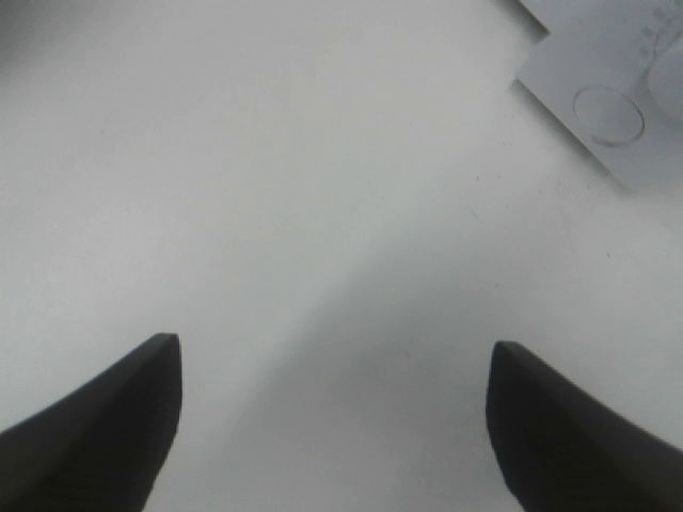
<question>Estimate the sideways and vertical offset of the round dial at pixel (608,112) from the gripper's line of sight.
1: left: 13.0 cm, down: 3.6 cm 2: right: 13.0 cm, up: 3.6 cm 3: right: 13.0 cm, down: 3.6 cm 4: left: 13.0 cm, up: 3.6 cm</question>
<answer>2: right: 13.0 cm, up: 3.6 cm</answer>
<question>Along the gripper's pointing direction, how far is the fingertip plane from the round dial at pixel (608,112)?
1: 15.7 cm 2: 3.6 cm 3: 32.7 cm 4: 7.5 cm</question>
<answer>1: 15.7 cm</answer>
